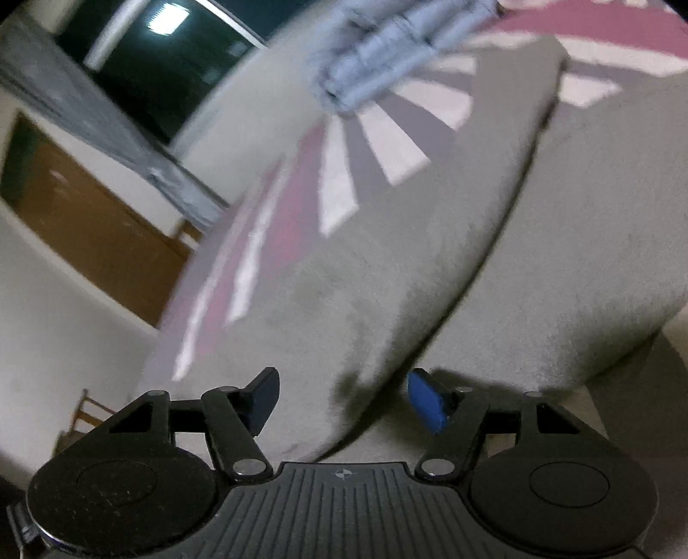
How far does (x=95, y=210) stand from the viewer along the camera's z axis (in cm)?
156.8

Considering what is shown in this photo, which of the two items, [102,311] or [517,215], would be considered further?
[102,311]

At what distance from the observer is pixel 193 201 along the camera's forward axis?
1.568 metres

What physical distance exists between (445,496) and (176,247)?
6.929 feet

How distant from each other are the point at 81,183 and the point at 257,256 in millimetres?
1878

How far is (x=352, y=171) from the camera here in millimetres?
466

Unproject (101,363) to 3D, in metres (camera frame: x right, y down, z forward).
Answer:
(-1.730, 0.473, 1.761)

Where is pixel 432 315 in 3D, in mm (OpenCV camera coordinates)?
(57, 11, 201)

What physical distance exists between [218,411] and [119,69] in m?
2.164

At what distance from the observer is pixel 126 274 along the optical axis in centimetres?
189.2

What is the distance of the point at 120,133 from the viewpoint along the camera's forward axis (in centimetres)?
124.9

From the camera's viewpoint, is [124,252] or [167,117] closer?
[167,117]

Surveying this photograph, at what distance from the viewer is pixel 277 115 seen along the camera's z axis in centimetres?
144.2

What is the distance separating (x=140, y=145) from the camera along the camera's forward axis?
133.6 cm

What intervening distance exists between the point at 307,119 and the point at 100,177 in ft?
4.403

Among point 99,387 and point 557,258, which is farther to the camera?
point 99,387

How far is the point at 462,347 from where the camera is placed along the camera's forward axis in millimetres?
177

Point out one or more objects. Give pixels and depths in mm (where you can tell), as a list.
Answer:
- dark window [172,65]
- blue quilt [379,56]: 601 mm
